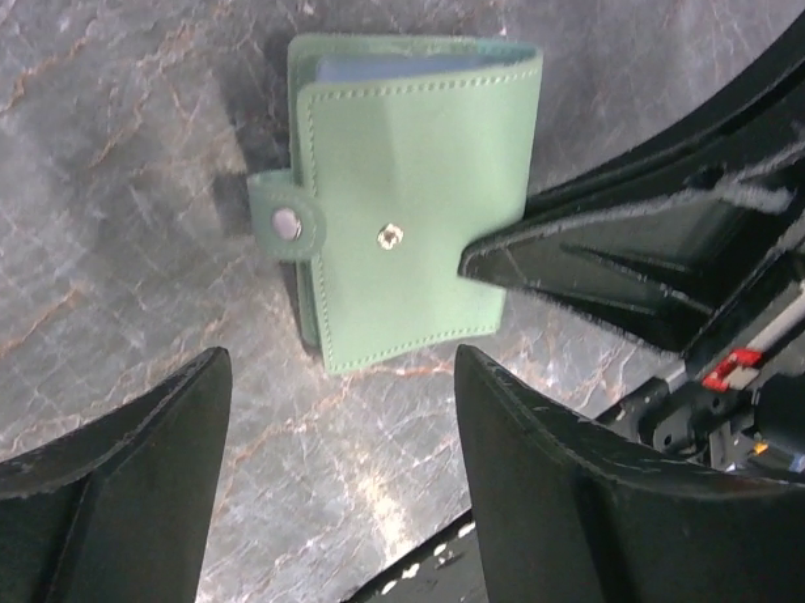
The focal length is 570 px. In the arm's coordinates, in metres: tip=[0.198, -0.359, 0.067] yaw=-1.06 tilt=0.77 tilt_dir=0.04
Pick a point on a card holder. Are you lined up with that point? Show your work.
Card holder: at (402, 183)
Going straight down, the gripper lands at: (275, 312)
Error right in the image ~ 0.029 m
Error up in the image ~ 0.045 m
Image right, in the arm's axes = (cos(yaw), sin(yaw)) = (cos(-1.06), sin(-1.06)) = (0.489, -0.872)
Image up, in the arm's axes = (-sin(yaw), cos(yaw)) = (0.872, 0.489)
Move = error right * image right + error up * image up = 0.029 * (0.489, -0.872) + 0.045 * (0.872, 0.489) = (0.053, -0.003) m
Goal = tip + move = (0.198, -0.359) + (0.053, -0.003) = (0.251, -0.362) m
Distance to move = sqrt(0.053**2 + (-0.003)**2) = 0.053 m
Lined up (within 0.02 m)? 0.053 >= 0.02, so no
